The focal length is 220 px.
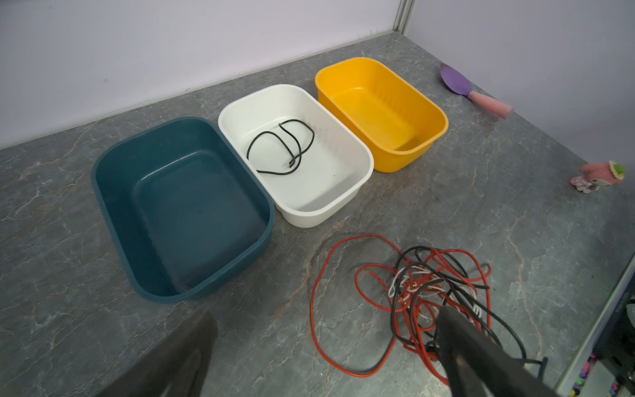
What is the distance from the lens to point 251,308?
281 millimetres

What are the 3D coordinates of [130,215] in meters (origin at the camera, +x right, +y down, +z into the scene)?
(-0.261, 0.025, 0.303)

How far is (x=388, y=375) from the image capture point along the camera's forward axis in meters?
0.257

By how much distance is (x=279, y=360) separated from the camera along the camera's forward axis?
0.257 metres

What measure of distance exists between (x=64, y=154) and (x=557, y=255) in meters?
0.820

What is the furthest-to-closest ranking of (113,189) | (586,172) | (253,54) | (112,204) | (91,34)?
(253,54), (586,172), (91,34), (113,189), (112,204)

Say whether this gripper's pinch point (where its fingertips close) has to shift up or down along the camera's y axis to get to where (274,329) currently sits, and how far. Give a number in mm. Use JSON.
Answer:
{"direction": "down", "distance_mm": 102}

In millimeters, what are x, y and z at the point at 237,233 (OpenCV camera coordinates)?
(-123, 52, 325)

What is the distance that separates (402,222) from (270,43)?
49.8 centimetres

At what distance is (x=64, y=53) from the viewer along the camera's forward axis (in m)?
0.367

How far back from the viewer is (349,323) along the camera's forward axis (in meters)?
0.281

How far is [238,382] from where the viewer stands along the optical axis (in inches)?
9.63

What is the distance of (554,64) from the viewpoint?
0.476 metres

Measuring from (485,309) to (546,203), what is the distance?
0.854 feet

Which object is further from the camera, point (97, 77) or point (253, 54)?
point (253, 54)

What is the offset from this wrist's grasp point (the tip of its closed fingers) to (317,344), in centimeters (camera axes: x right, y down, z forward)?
(-0.4, 11.6, 17.3)

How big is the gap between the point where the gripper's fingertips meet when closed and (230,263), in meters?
0.179

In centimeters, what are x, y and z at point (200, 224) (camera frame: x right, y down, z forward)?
(-17.8, 4.0, 32.8)

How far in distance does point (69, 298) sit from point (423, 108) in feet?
1.948

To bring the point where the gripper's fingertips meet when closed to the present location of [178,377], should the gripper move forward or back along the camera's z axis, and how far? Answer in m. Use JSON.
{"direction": "back", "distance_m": 0.019}

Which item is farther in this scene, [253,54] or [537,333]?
[253,54]

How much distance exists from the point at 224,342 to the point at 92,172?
263 millimetres

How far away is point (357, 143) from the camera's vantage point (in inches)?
13.82

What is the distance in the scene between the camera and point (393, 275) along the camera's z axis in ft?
1.034

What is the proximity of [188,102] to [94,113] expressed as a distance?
0.174 m

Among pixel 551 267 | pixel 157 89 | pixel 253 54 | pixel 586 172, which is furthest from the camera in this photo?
pixel 253 54

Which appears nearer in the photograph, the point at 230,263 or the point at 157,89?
the point at 230,263
